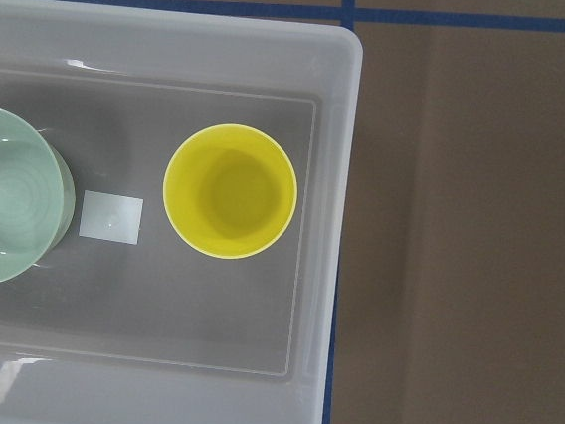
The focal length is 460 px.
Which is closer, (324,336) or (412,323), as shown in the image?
(324,336)

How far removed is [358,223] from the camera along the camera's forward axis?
346 mm

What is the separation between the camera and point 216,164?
326 mm

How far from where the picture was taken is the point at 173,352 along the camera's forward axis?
345 mm

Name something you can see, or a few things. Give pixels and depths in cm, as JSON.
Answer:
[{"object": "small tapered yellow cup", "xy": [232, 190], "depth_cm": 34.2}, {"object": "smooth mint-green bowl", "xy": [1, 194], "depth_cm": 34.3}]

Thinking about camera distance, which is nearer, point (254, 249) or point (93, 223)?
point (254, 249)

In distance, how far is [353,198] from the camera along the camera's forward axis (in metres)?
0.346

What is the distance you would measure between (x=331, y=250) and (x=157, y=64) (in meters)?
0.188

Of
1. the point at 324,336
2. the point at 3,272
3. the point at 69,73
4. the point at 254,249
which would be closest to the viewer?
the point at 324,336

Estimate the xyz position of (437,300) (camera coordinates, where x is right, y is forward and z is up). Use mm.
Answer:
(115, 346, -66)

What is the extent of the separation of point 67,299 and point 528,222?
350mm

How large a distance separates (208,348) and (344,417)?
11.5cm

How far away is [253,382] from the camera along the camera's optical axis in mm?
343

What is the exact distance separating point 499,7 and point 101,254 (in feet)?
1.141

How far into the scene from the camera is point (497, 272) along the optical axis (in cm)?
34.6

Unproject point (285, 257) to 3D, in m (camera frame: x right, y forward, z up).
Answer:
(0.003, 0.346, -0.034)

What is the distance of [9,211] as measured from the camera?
1.126ft

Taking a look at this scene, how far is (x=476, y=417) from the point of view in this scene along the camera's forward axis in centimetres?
34.5
